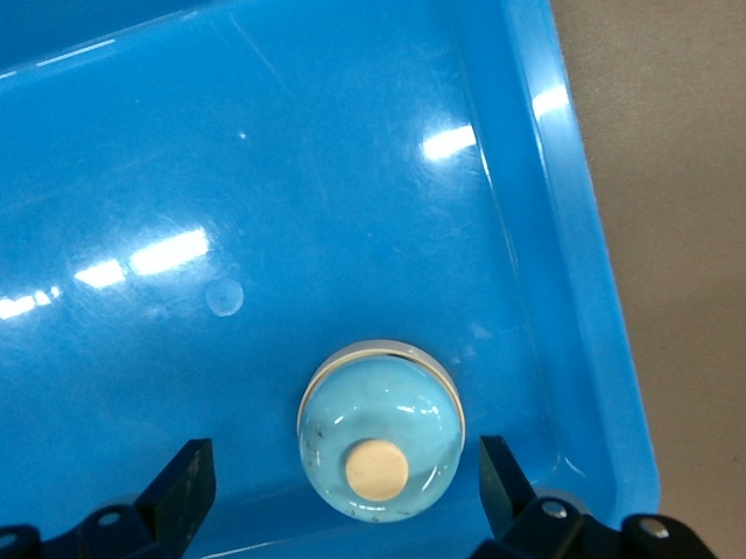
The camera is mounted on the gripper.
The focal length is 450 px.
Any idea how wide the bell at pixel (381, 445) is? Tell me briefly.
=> To grasp the bell at pixel (381, 445), the gripper must open about 6.0 cm.
